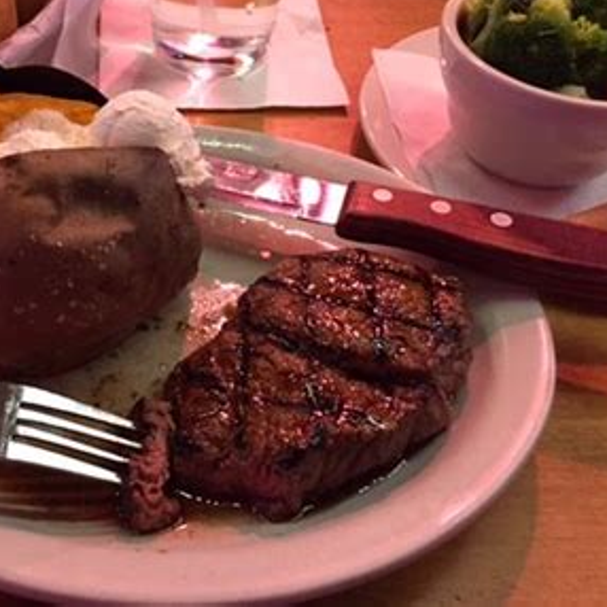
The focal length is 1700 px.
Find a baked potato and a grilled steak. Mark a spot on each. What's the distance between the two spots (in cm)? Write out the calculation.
Baked potato: pixel (35, 245), depth ≈ 54.5 cm
Grilled steak: pixel (319, 380), depth ≈ 54.5 cm
Offset in the image plane ≈ 10.1 cm
Depth offset = 54.5 - 54.5 = 0.0 cm
Straight-line distance = √(offset in the image plane² + depth offset²) = √(10.1² + 0.0²) = 10.1 cm
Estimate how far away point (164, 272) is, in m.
0.576
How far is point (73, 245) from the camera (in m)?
0.549
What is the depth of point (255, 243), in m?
0.629
